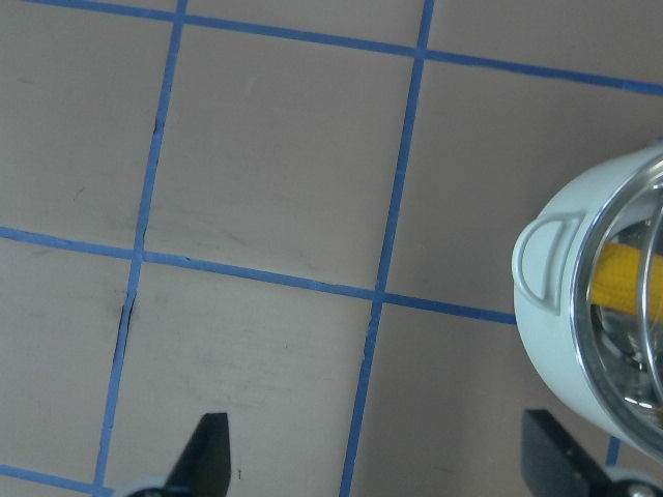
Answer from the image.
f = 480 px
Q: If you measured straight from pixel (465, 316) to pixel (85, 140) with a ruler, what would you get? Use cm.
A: 41.0 cm
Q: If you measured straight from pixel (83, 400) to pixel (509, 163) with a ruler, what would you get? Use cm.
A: 47.4 cm
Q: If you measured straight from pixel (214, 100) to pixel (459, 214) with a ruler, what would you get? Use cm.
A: 26.1 cm
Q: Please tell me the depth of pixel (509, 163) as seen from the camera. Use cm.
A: 45.3 cm
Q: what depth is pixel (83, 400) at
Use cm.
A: 47.3 cm
